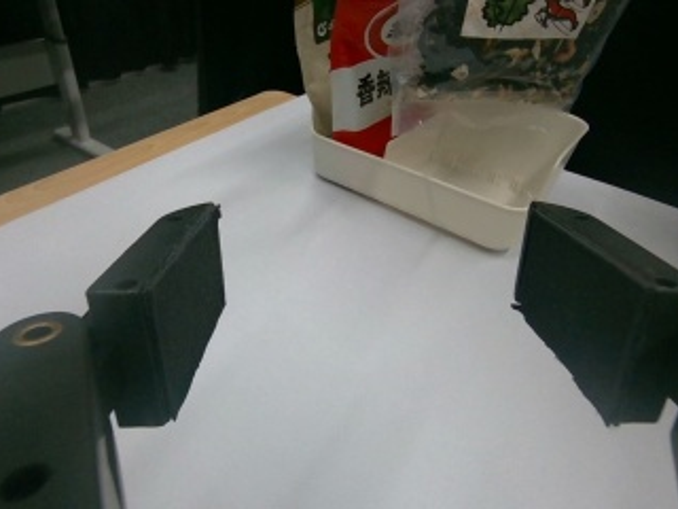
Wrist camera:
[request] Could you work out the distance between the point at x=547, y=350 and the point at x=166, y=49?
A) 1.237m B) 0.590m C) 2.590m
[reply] C
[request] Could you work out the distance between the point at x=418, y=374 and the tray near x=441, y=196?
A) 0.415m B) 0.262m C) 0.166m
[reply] C
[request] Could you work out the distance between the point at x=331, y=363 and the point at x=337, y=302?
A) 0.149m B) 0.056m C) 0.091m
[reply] B
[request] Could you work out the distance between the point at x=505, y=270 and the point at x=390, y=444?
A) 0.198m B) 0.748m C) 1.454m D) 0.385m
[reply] A
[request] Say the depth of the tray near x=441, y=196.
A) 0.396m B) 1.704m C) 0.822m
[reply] A
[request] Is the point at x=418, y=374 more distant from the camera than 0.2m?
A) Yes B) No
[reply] A
